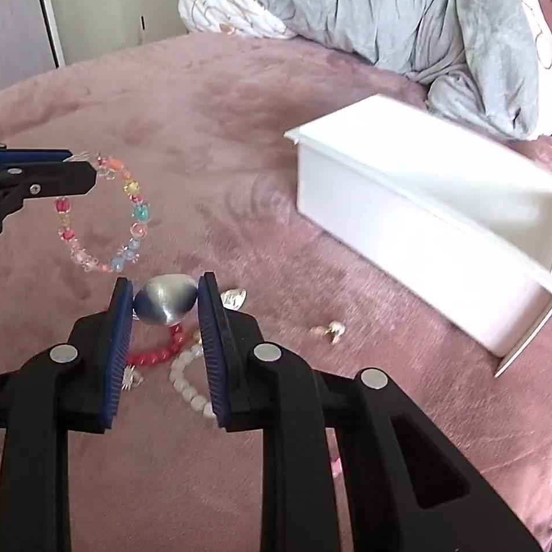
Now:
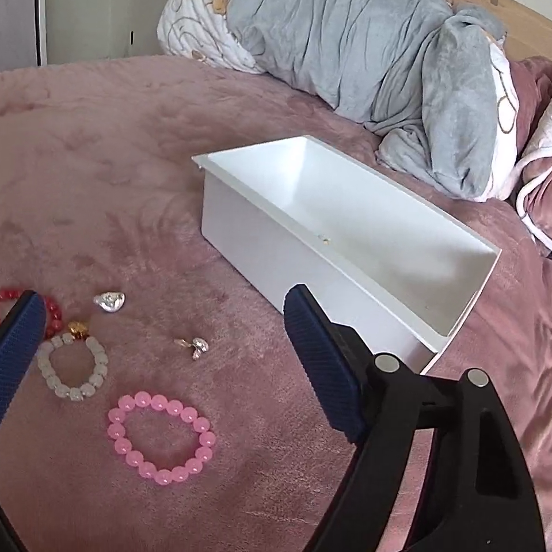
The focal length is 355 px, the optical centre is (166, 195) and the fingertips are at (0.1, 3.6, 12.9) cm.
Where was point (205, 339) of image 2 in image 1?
[341, 322]
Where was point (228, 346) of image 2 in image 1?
[361, 324]
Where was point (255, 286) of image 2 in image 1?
[364, 256]
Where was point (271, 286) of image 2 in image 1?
[382, 253]
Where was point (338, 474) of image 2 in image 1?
[482, 426]
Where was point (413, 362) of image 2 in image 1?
[533, 310]
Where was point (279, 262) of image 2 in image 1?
[393, 228]
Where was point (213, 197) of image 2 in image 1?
[312, 172]
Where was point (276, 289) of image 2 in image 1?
[387, 256]
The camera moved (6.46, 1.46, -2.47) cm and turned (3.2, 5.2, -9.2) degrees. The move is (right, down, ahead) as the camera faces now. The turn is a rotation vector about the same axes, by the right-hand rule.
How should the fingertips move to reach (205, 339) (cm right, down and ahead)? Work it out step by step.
Match in image 1: (341, 322)
Lens distortion: too large to triangulate
Depth by eye ~ 28.0 cm
Right of the camera ~ 3.3 cm
Down from the camera ~ 12.2 cm
Offset = (right, down, depth) - fingertips = (3.3, 12.2, 28.0) - (0.1, 3.6, 12.9) = (3.2, 8.6, 15.1) cm
Would closing now pinch that exact spot? no
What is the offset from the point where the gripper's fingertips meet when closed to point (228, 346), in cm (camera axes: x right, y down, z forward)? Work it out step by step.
Match in image 1: (361, 324)
Lens distortion: too large to triangulate
Depth by eye ~ 27.4 cm
Right of the camera ~ 5.2 cm
Down from the camera ~ 12.7 cm
Offset = (right, down, depth) - fingertips = (5.2, 12.7, 27.4) - (0.1, 3.6, 12.9) = (5.1, 9.1, 14.5) cm
Would closing now pinch that exact spot? no
